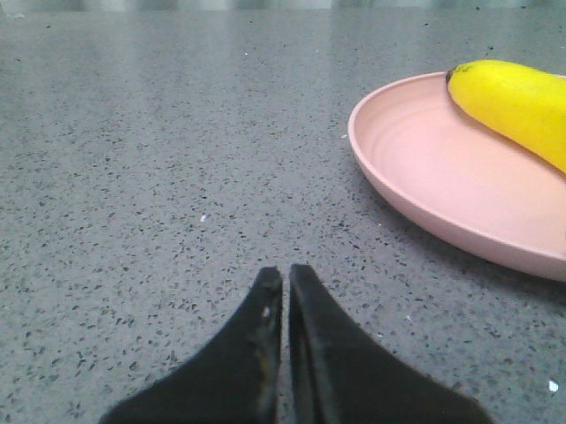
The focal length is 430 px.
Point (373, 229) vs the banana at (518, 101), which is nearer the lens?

Point (373, 229)

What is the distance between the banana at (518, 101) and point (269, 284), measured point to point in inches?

8.2 inches

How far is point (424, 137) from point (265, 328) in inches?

8.7 inches

